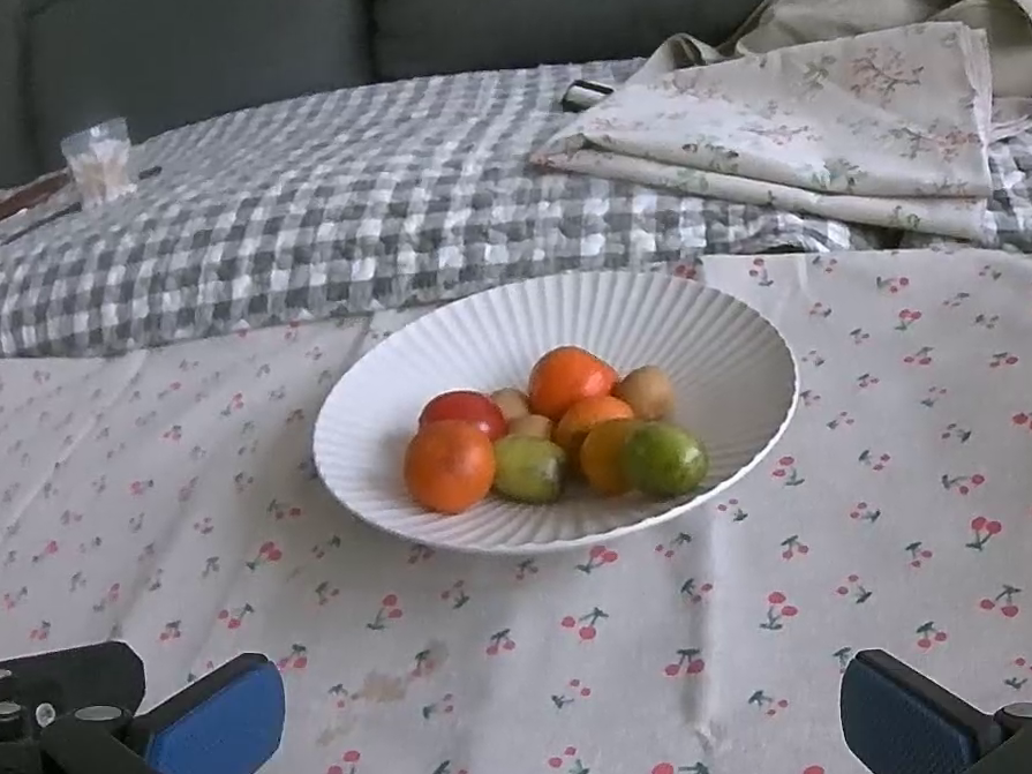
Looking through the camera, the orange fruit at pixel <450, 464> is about 33.3 cm away.
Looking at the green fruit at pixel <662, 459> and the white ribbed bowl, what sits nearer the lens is the green fruit.
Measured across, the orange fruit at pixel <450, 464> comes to 3.7 cm.
